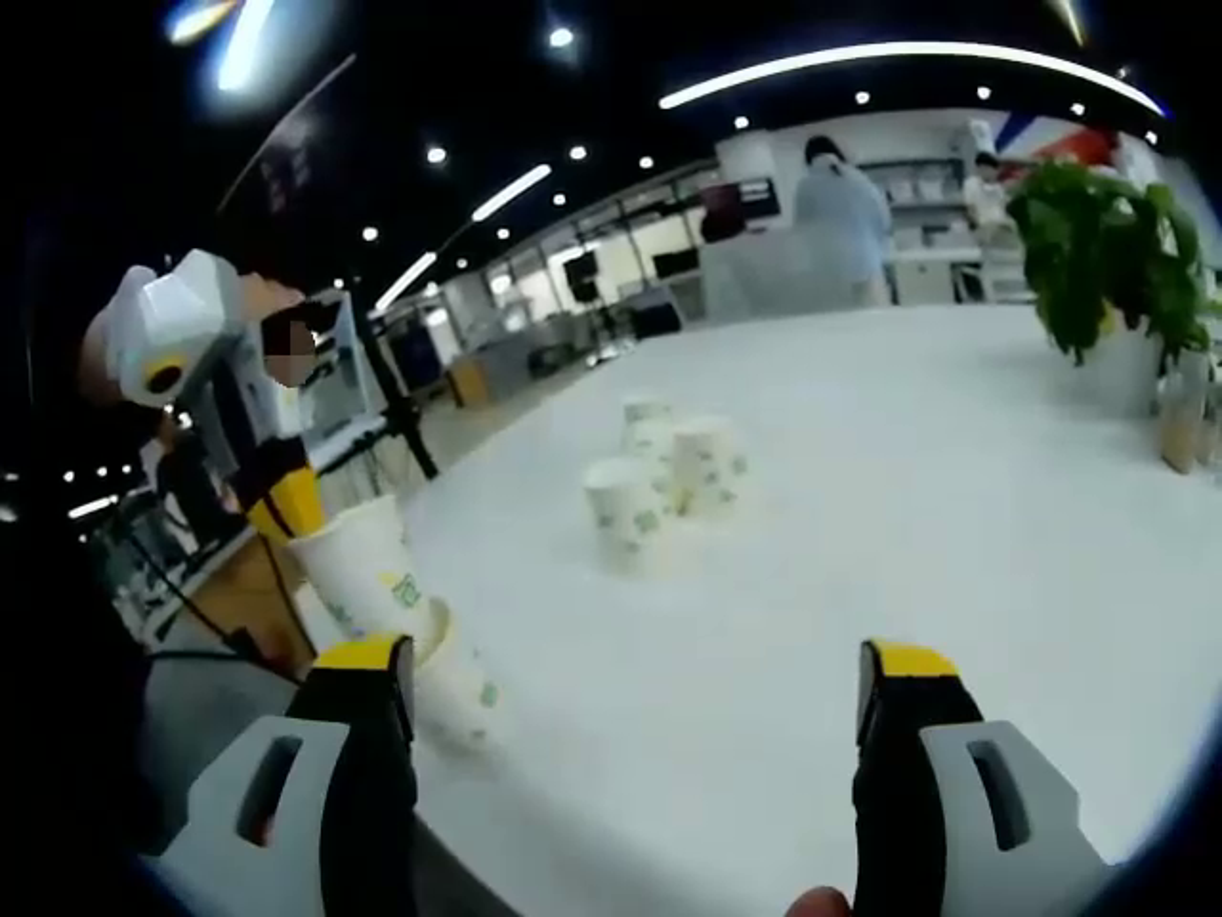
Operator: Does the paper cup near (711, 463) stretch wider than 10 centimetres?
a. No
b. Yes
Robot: a.
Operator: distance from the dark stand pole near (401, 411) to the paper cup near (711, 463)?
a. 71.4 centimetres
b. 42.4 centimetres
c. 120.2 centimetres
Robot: a.
